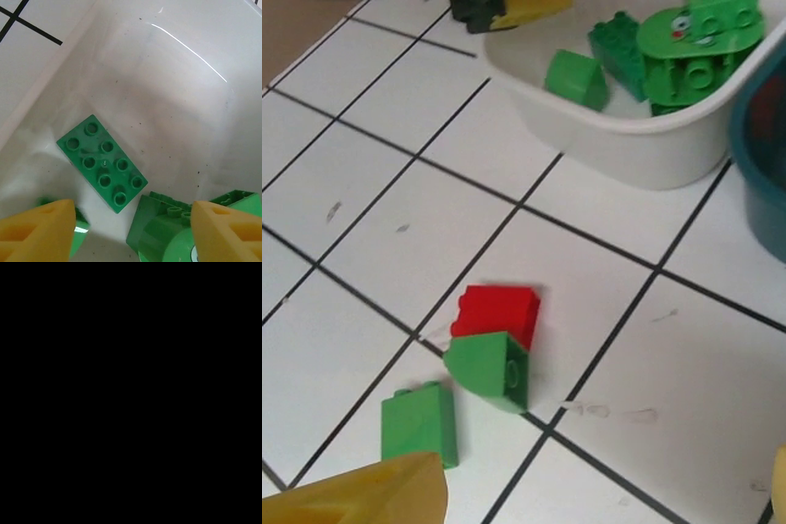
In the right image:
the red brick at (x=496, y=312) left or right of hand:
Left
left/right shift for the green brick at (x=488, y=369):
Left 51 millimeters
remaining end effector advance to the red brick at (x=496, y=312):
152 millimeters
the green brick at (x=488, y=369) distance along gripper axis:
113 millimeters
